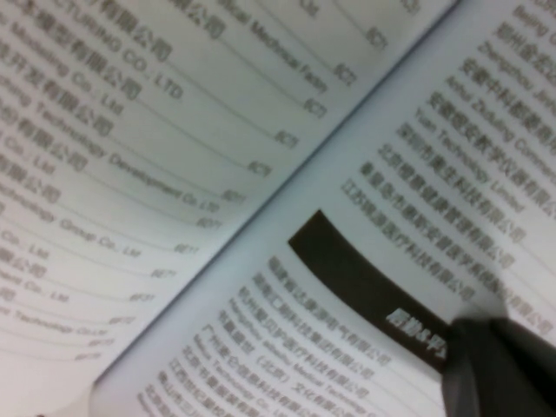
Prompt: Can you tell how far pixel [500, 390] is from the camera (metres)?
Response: Approx. 0.086 metres

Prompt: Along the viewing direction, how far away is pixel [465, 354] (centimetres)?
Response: Approx. 10.3 centimetres

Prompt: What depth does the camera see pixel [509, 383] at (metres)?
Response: Approx. 0.088 metres

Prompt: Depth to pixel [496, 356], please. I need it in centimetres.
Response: Approx. 9.7 centimetres

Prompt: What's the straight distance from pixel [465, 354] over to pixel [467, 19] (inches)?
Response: Approx. 2.7 inches

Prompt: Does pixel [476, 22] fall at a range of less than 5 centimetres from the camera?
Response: No

